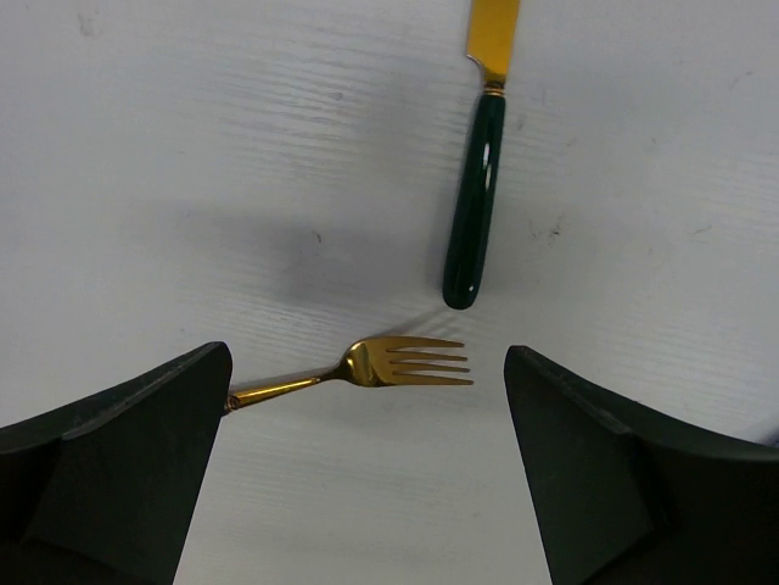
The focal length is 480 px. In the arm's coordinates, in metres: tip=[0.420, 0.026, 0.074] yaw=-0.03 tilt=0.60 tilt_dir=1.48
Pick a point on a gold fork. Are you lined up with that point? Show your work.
Gold fork: pixel (408, 361)
Going straight down, the gripper lands at: (367, 305)
Gap right in the picture ≈ 0.018 m
Gap up in the picture ≈ -0.025 m
Picture right, in the arm's axes = (cos(yaw), sin(yaw)) = (cos(-0.03), sin(-0.03)) = (1.000, -0.030)
Picture up, in the arm's axes = (-sin(yaw), cos(yaw)) = (0.030, 1.000)
Move = gap right × picture right + gap up × picture up = 0.018 × (1.000, -0.030) + (-0.025) × (0.030, 1.000) = (0.017, -0.026) m
Target = tip + move = (0.420, 0.026) + (0.017, -0.026) = (0.437, 0.000) m
Distance to move = √(0.017² + (-0.026)²) = 0.031 m
Lined up (within 0.02 m)? 0.031 ≥ 0.02, so no
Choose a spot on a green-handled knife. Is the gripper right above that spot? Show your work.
Green-handled knife: pixel (475, 207)
Going straight down, the gripper lands at: (367, 305)
Gap right in the picture ≈ 0.041 m
Gap up in the picture ≈ 0.041 m
Picture right, in the arm's axes = (cos(yaw), sin(yaw)) = (cos(-0.03), sin(-0.03)) = (1.000, -0.030)
Picture up, in the arm's axes = (-sin(yaw), cos(yaw)) = (0.030, 1.000)
Move = gap right × picture right + gap up × picture up = 0.041 × (1.000, -0.030) + 0.041 × (0.030, 1.000) = (0.042, 0.040) m
Target = tip + move = (0.420, 0.026) + (0.042, 0.040) = (0.462, 0.066) m
Distance to move = √(0.042² + 0.040²) = 0.058 m
Lined up (within 0.02 m)? 0.058 ≥ 0.02, so no
